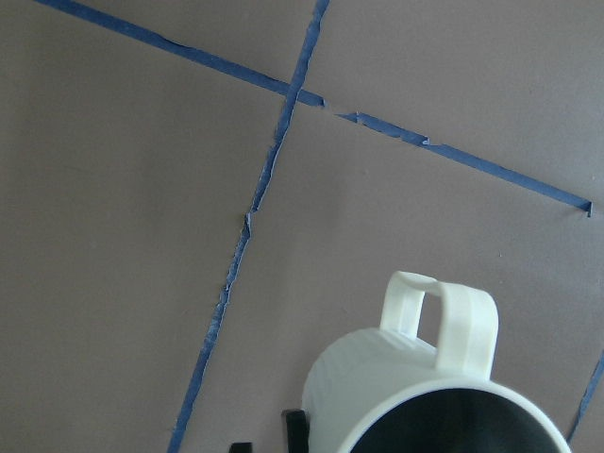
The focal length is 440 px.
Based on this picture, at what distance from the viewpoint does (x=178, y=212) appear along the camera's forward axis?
35.8cm

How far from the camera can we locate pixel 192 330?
0.377 meters

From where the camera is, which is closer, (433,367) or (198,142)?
(433,367)

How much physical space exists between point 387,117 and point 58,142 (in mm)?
263

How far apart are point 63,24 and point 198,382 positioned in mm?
305

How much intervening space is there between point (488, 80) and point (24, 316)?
436 mm

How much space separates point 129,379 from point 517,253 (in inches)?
14.54

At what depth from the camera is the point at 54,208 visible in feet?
1.122

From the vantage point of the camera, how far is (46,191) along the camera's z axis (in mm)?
339

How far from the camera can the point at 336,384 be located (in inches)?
8.38

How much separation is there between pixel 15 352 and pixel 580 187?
52.0 centimetres

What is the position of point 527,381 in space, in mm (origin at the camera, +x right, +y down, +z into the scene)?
(227, 154, 442)

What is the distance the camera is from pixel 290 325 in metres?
0.390

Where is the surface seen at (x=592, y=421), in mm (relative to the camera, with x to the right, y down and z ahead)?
(309, 205, 465)

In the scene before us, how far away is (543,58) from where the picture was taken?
1.272 ft

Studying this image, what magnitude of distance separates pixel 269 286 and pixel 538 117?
0.286 m

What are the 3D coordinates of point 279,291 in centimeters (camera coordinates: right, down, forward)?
(-2.0, 5.4, 38.4)

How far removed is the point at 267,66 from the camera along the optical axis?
350mm

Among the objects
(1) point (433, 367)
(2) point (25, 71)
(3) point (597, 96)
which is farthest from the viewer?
(3) point (597, 96)

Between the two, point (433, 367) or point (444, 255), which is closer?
point (433, 367)

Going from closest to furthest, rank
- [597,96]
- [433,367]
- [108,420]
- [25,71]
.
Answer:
[433,367], [25,71], [108,420], [597,96]

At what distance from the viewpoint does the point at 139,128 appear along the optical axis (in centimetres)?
34.3

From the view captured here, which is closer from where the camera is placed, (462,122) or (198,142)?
(198,142)
